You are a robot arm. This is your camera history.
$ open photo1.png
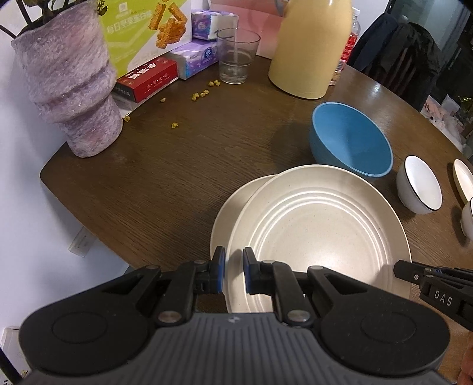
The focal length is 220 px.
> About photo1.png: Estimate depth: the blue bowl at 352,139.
13.8 inches
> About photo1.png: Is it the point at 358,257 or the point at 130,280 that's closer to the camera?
the point at 130,280
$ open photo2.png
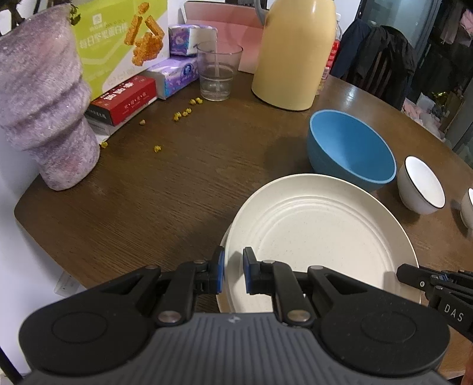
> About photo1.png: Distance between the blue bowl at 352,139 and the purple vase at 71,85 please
17.2 inches
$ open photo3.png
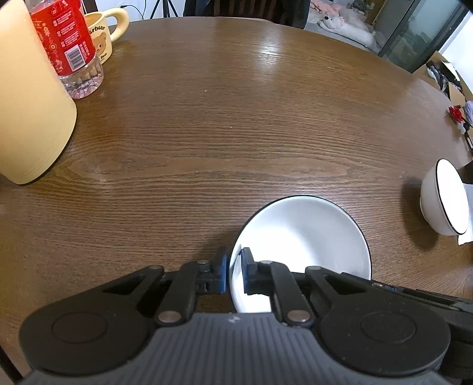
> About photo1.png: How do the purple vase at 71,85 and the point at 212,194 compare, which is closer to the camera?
the purple vase at 71,85
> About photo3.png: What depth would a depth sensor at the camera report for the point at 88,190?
7.6 inches
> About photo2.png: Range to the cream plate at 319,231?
7.8 inches
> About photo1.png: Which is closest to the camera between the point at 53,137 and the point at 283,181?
the point at 283,181
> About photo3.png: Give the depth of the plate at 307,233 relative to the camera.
6.7 inches
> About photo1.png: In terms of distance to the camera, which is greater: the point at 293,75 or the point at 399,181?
the point at 293,75
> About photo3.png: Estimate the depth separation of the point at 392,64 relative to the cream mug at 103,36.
6.8 inches
